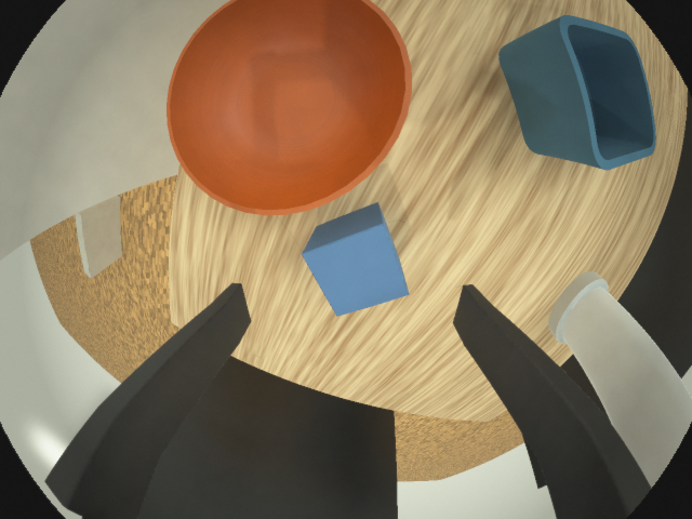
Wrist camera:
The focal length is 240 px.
(1) If I want the fingers aimed exactly at the bowl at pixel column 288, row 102, how do I shift them without going forward?
Solution: left: 0.040 meters; up: 0.104 meters
(2) Is the cube left or right of the gripper, and by how much?
Solution: right: 0.002 meters
(3) How far should the hand move laterally to line up with the spot at pixel column 395, row 5?
Solution: right: 0.027 meters
(4) TCP to the spot at pixel column 324, row 26, side/vertical/depth components?
Solution: left: 0.016 meters; up: 0.148 meters; forward: 0.042 meters
(5) How far in the gripper's pointing direction does the bowl lie beyond the fingertips?
Solution: about 0.059 meters
(6) What is the forward (approach-axis) distance from the jaw tips to the spot at pixel column 395, row 5?
Solution: about 0.056 meters
(7) Could you tell me the side and height adjustment to line the gripper up with the spot at pixel column 320, row 368?
Solution: left: 0.032 meters; down: 0.138 meters
(8) What's the along-axis gap between the gripper tips and the cube?
Solution: about 0.020 meters
